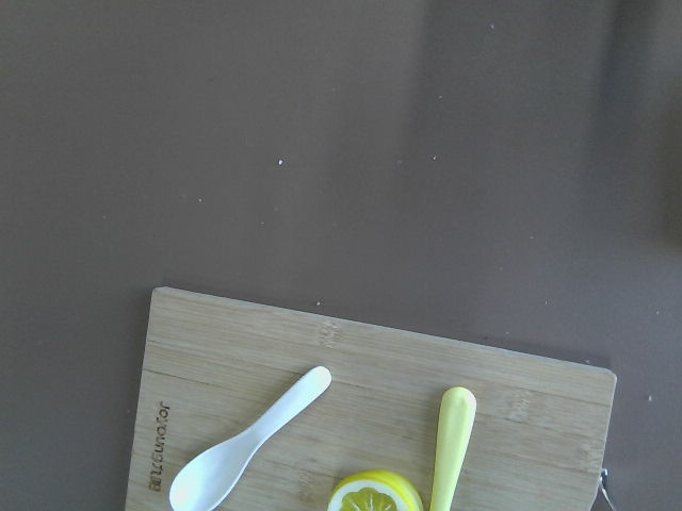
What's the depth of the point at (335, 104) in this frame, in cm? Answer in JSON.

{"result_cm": 36.1}

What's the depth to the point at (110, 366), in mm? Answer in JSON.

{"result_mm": 406}

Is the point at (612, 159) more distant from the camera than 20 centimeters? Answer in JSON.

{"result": true}

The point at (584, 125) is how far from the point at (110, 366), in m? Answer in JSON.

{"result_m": 0.401}

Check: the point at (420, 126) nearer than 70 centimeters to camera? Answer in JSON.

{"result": true}

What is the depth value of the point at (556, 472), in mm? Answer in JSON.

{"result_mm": 312}

